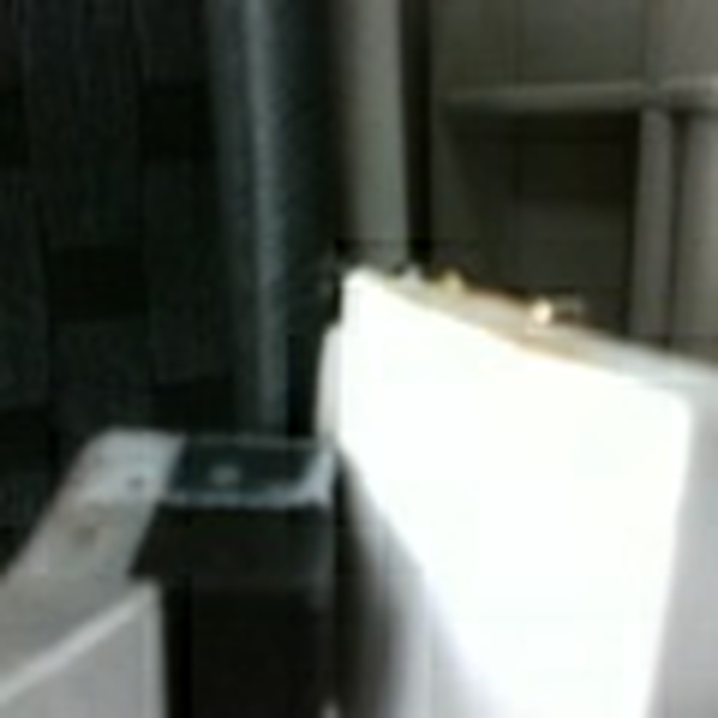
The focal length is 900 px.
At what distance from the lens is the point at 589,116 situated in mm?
160

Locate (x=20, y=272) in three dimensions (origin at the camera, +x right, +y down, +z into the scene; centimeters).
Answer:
(-13.2, -4.1, 32.9)

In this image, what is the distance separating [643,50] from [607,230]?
30mm

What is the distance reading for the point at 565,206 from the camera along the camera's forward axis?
0.173 meters

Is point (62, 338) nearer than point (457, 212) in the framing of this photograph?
No

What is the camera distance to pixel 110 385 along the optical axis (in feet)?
1.184

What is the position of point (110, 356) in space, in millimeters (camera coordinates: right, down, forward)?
(-109, -12, 356)

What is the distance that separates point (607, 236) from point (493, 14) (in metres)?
0.047

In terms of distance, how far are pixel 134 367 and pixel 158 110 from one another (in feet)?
0.327

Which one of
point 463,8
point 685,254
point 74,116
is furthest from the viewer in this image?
point 74,116

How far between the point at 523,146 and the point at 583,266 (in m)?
0.027

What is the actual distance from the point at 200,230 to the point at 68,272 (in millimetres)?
51

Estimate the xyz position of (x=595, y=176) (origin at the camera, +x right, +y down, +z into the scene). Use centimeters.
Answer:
(3.7, -3.8, 16.5)

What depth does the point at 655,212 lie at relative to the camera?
5.85 inches

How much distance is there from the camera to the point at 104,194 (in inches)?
13.09

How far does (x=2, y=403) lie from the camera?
34.5 cm

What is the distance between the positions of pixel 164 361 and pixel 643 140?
259mm

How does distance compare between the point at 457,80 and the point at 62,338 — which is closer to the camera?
the point at 457,80

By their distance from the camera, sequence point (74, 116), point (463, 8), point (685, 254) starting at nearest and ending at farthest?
point (685, 254)
point (463, 8)
point (74, 116)

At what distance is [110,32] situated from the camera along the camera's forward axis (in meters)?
0.315

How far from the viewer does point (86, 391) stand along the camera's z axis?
358 millimetres

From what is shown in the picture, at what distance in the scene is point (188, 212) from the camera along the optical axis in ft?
1.146

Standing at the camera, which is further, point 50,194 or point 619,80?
point 50,194
